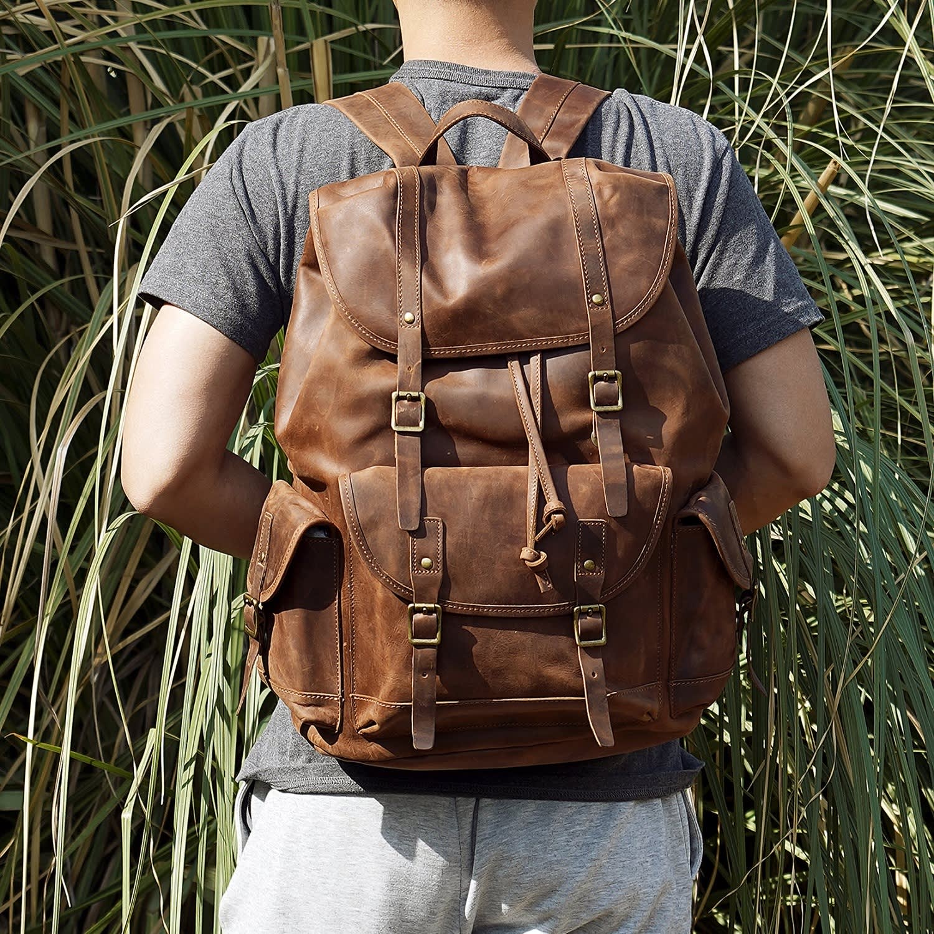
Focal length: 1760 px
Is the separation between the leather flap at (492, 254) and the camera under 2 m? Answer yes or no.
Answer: yes
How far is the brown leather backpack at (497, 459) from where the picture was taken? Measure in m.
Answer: about 1.282 m
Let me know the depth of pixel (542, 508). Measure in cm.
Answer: about 126.4 cm
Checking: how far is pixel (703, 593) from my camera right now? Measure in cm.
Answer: about 133.5 cm
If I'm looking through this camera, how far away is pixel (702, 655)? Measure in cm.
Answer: about 134.0 cm
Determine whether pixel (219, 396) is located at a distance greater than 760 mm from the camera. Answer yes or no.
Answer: yes
